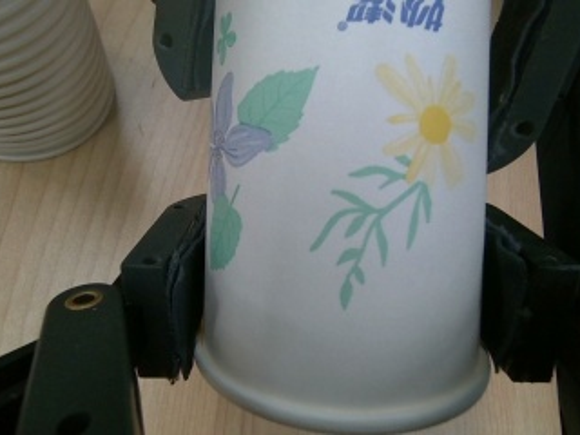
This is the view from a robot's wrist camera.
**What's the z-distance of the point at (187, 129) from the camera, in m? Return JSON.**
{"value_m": 0.183}

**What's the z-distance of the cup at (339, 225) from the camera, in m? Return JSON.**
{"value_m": 0.061}

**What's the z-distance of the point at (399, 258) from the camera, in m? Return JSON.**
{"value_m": 0.062}

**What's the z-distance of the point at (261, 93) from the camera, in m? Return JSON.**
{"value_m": 0.061}

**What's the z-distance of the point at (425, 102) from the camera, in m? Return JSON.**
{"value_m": 0.059}

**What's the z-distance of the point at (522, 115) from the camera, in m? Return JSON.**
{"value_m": 0.078}

